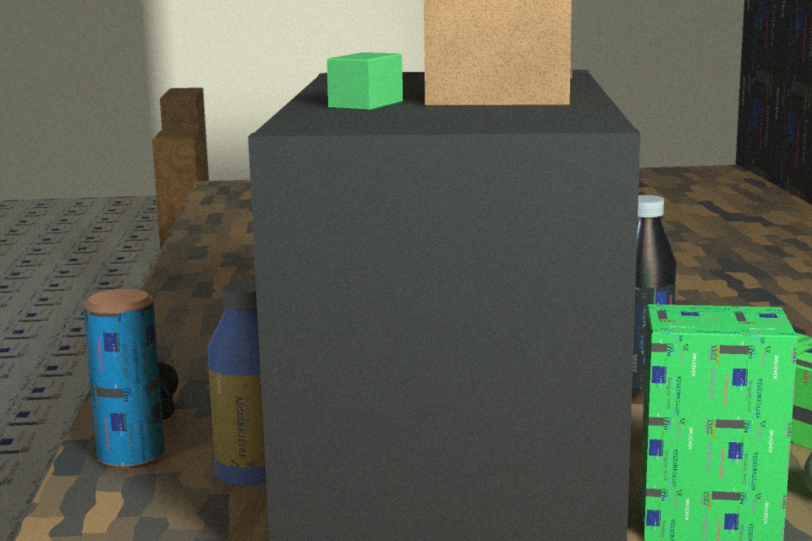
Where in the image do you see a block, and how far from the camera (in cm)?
(364,80), 79.7 cm

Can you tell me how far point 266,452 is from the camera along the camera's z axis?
0.755m

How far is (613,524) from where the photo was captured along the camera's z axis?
75.4 centimetres

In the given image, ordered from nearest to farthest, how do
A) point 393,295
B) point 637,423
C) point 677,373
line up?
point 393,295
point 677,373
point 637,423

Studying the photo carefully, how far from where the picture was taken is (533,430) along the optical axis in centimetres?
74.1

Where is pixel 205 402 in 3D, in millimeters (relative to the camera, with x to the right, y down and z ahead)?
(-180, 118, 1089)

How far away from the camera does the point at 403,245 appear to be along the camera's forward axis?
71.5 centimetres

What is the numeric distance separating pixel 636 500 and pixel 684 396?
12.5 cm

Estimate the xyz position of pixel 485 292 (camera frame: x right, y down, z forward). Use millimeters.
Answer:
(47, 13, 719)

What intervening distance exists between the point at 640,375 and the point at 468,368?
36.7 centimetres

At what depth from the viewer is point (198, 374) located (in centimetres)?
115.9

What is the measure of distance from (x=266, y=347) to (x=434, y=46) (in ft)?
0.759

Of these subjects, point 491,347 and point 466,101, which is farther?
point 466,101

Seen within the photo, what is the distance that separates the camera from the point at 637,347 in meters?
1.052

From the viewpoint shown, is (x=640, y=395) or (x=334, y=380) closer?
(x=334, y=380)

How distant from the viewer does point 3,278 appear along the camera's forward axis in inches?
163.72

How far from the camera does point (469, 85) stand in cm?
81.1

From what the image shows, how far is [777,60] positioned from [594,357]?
1364mm

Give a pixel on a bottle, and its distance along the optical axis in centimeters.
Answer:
(237, 390), 90.1 centimeters
